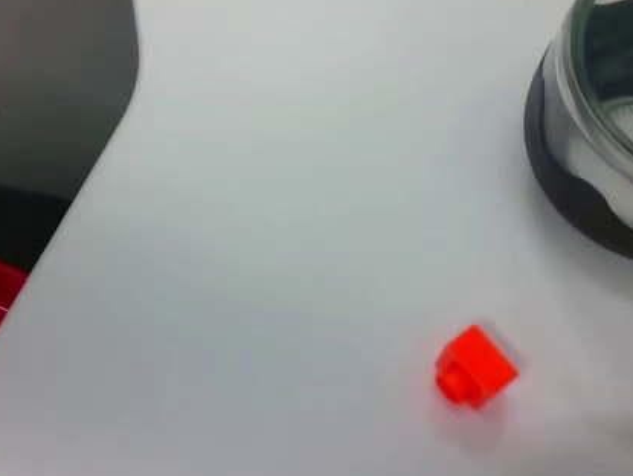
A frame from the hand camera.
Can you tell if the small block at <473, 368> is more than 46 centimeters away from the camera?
no
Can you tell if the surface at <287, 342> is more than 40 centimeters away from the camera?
no
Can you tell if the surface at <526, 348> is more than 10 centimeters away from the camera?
yes
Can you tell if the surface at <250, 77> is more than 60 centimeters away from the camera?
no
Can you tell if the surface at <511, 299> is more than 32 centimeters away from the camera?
no
